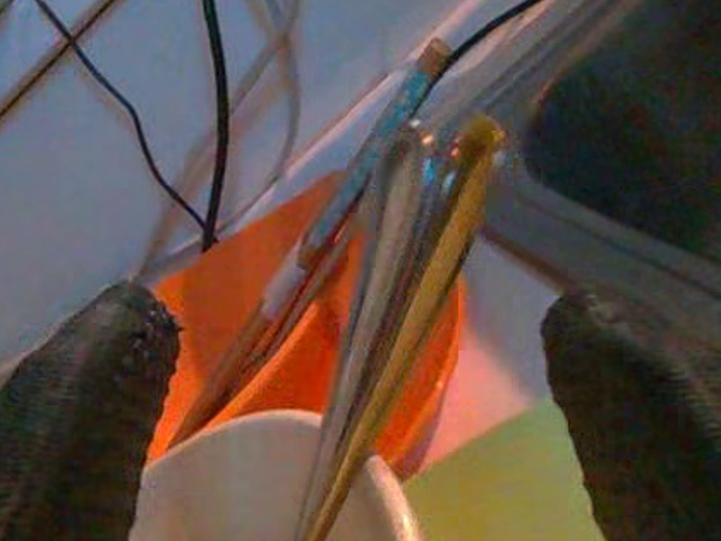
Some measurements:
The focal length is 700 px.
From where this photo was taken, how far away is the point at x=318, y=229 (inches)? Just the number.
10
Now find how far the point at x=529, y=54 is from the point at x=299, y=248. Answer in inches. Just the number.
10
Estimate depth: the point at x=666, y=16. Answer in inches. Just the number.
16
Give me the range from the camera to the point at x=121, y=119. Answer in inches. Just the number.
17
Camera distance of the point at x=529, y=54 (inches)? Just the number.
17
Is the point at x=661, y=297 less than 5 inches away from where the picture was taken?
No.
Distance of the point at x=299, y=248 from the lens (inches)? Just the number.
10
